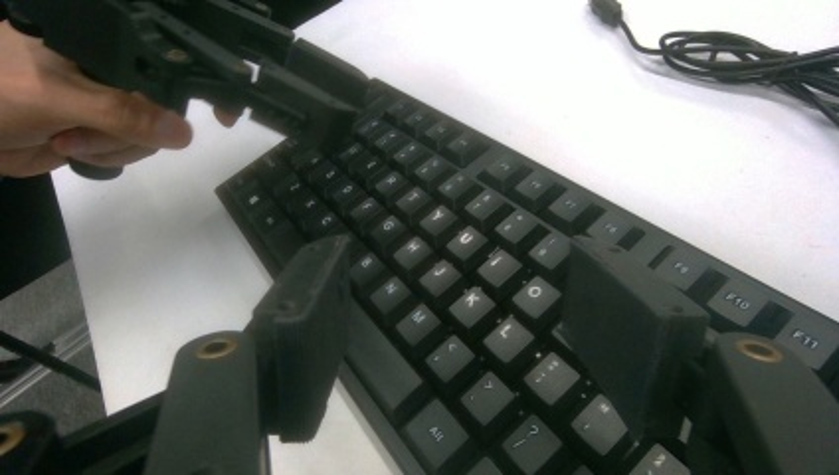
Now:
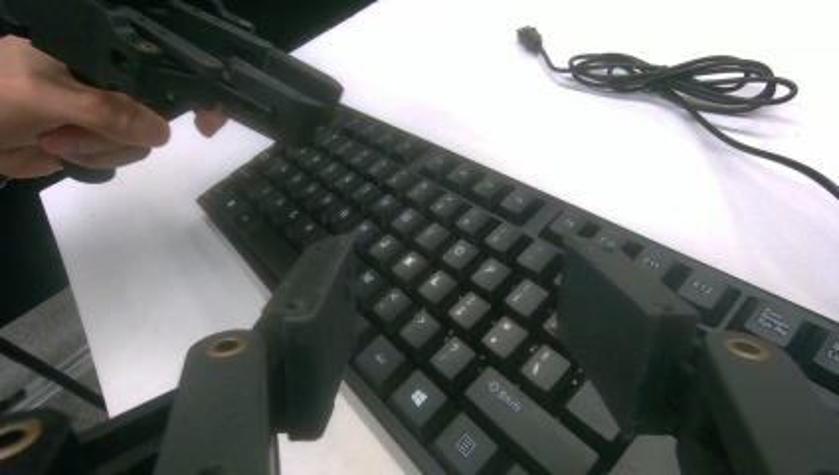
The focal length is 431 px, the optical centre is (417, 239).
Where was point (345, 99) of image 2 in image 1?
[384, 76]
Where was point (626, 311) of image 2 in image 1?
on the gripper
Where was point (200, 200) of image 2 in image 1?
[219, 191]
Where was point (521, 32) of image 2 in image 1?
[595, 0]
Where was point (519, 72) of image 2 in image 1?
[593, 50]
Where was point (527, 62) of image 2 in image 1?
[602, 37]
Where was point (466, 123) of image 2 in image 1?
[528, 112]
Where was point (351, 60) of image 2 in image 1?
[390, 26]
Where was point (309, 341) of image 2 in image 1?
on the gripper
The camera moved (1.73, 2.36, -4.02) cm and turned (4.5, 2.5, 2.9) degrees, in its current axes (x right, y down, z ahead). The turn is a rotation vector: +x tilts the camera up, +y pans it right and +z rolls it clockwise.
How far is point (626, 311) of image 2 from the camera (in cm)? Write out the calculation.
In image 1: it moves with the camera, so can't triangulate
Depth ≈ 7.4 cm
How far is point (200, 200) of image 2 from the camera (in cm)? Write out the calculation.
In image 1: (219, 191)
Lens distortion: small
Corrected for the turn = (219, 191) rotated by (-4.5, -2.5, -2.9) degrees = (195, 235)
Disparity in y = 235 - 200 = 35 px
Pixels from centre = 235 - 239 = -4 px
Depth = (focal length * move down - pixels from centre * move ahead) / disparity = (431 * 2.36 - (-4) * (-4.02)) / 35 = (1017.16 - 16.08) / 35 = 1001.08 / 35 = 28.6 cm
